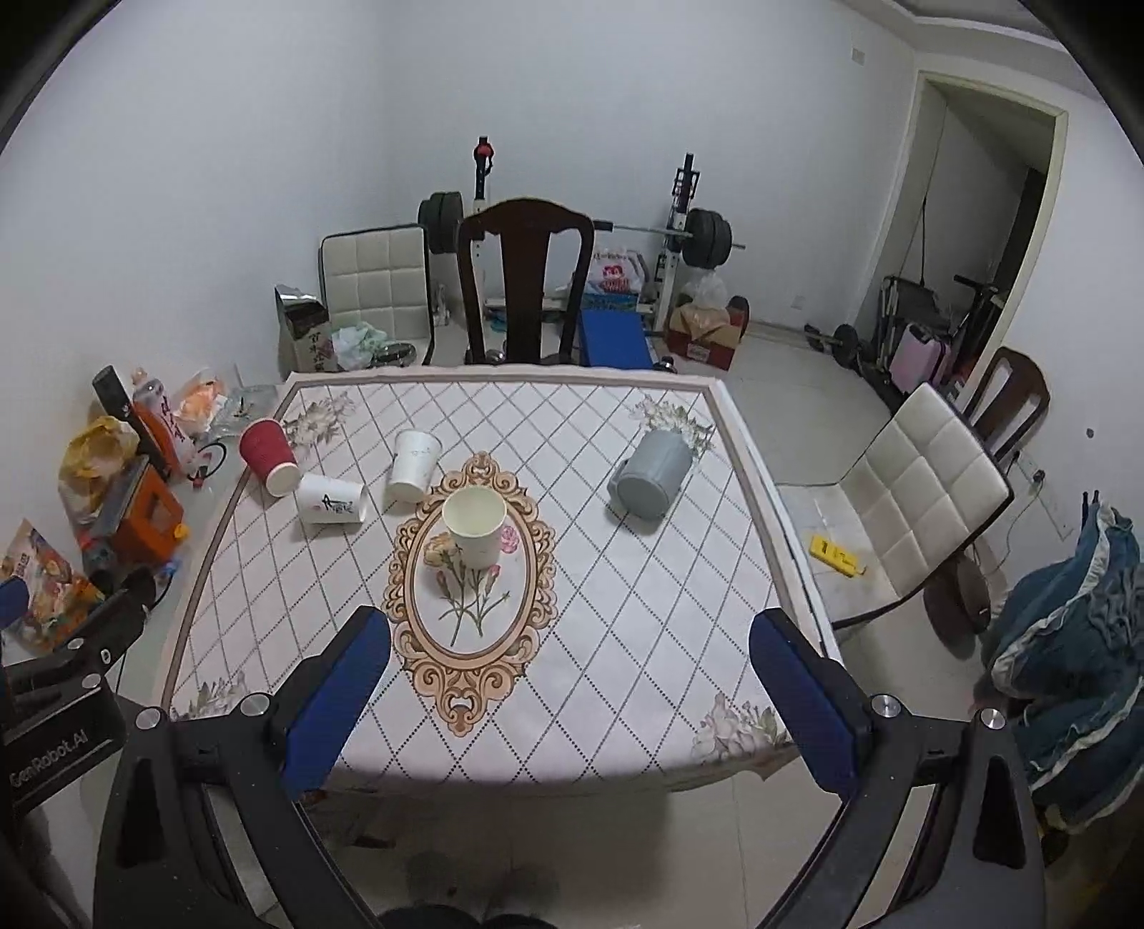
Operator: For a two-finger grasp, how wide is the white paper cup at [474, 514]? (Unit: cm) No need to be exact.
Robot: 7 cm
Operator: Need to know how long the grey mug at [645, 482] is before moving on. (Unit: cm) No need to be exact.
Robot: 13 cm
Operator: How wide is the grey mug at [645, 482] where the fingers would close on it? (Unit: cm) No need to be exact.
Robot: 8 cm
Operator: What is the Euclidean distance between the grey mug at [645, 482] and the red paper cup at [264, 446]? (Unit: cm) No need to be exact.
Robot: 57 cm
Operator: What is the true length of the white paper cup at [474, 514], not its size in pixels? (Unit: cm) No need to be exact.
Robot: 10 cm
